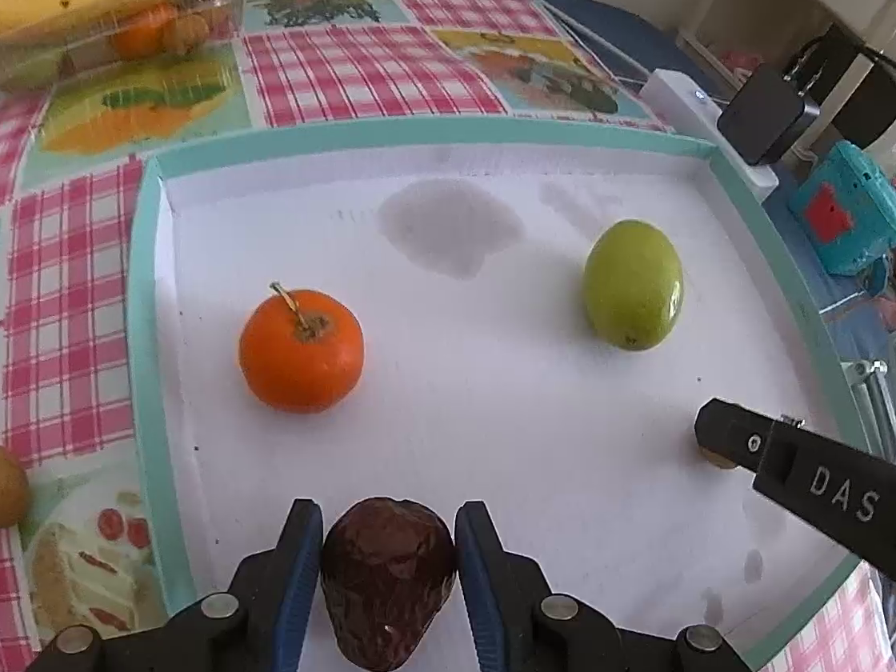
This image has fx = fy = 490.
Q1. Would light from a torch held at the small orange at [301, 353] have to travel left or right across the picture to reach the green apple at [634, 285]?
A1. right

Q2. For someone opposite the camera, to bring the dark wrinkled fruit at [390, 552] closer to the green apple, should I say move it to your right or left?
A2. left

Q3. Rejecting the object shown higher in the frame, which of the small orange at [301, 353] or the dark wrinkled fruit at [390, 552] would be chosen?
A3. the dark wrinkled fruit

Q4. Hooking the small orange at [301, 353] and towing it leftward across the picture would take it which way, toward the centre or away from the centre?
A4. away from the centre

Q5. If pixel rows were numbered from the bottom of the photo upward, which of the small orange at [301, 353] or the dark wrinkled fruit at [390, 552] would sit on a lower-numbered row?
A5. the dark wrinkled fruit

